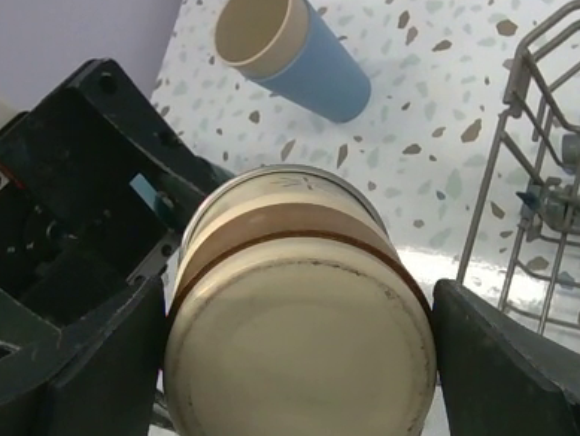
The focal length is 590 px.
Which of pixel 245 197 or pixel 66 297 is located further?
pixel 66 297

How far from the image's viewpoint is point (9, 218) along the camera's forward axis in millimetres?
238

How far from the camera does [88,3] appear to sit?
78.3 centimetres

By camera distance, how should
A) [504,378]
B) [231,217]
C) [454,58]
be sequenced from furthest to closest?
[454,58]
[231,217]
[504,378]

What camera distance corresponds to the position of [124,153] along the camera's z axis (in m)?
0.26

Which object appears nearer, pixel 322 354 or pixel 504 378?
pixel 504 378

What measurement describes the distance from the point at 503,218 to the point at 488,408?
1.361ft

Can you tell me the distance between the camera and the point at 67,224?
244mm

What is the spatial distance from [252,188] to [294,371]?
6.3 cm

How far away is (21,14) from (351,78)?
431 mm

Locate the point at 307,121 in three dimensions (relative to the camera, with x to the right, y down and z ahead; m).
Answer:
(0.020, -0.105, 0.643)

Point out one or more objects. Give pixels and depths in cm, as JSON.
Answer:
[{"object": "tumbler", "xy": [294, 57], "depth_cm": 49.6}, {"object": "cup", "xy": [287, 244], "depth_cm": 13.0}]

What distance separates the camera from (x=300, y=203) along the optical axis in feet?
0.52

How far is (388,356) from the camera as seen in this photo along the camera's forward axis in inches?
5.22

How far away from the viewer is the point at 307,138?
0.64m

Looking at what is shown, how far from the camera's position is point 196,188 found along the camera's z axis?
9.49 inches

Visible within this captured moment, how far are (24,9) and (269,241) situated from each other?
0.72 metres

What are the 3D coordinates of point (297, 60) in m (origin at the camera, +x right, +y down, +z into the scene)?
(0.006, -0.134, 0.500)
